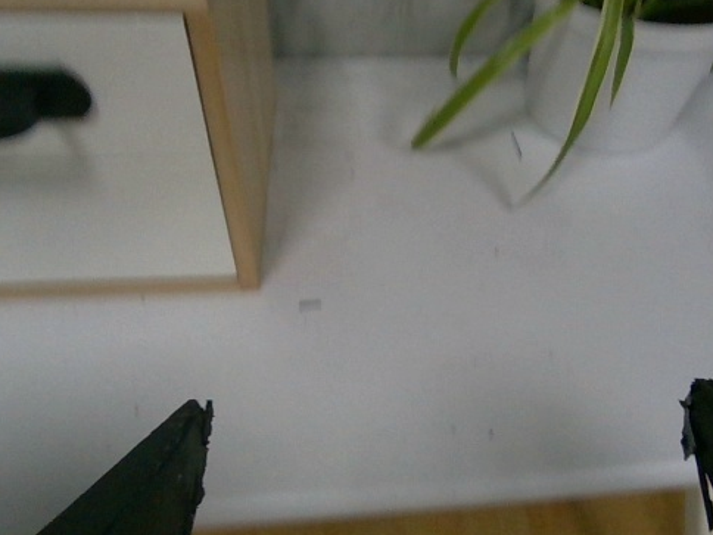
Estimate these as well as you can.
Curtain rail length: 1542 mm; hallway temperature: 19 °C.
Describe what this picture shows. Two dark gripper fingers are spread apart over a white surface, with a wood-edged unit with a white front and a dark handle at the upper left and a green, long-leaved plant in a white pot at the upper right.
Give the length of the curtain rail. 1542 mm
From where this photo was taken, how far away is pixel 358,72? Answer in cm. approximately 63.4 cm
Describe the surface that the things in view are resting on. They are resting on a plain white surface with a few small dark marks and scuffs.
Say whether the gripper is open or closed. It is open.
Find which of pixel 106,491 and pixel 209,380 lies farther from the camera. pixel 209,380
